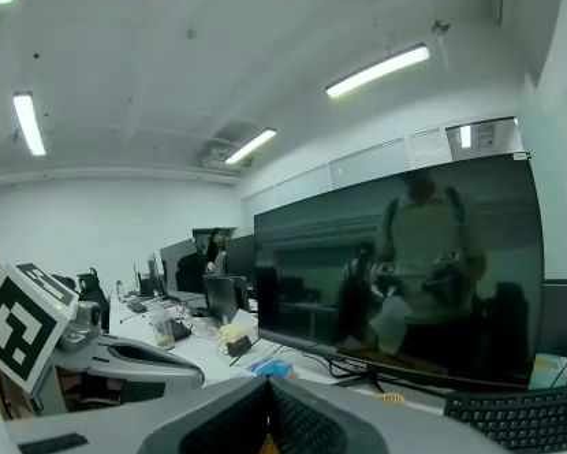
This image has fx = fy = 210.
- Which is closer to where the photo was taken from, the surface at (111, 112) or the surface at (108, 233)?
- Closer: the surface at (111, 112)
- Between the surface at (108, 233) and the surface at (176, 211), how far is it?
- Close to 135 cm.
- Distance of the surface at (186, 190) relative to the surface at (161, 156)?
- Approximately 83 cm.
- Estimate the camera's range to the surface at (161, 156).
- Estimated at 366 cm.
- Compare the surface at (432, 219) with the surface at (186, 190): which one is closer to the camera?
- It looks like the surface at (432, 219) is nearer.
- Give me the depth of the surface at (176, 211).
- The camera is 386 cm from the surface at (176, 211).
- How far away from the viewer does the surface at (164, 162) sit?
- About 369 cm from the camera.
